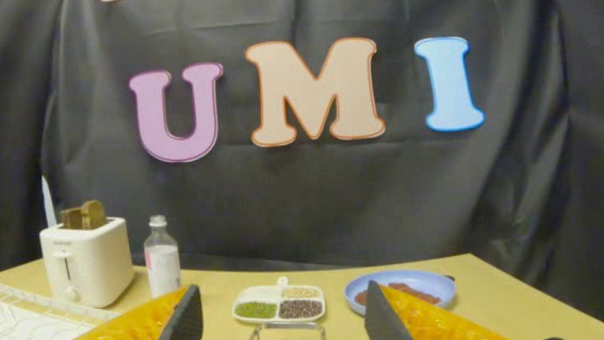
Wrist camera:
- Please report the distance between the lens and the point at (260, 65). I need it in meters.
= 0.930
- Is the point at (379, 148) out past 0.6 m from the camera?
= yes
- How far off is the point at (349, 184) from whoever took this picture (meters)?
= 0.935
- Is the point at (582, 166) nearer than 2 m to the camera or not?
= yes
- Estimate how far from the lens the point at (557, 16) is. I need it in meters.
= 0.802
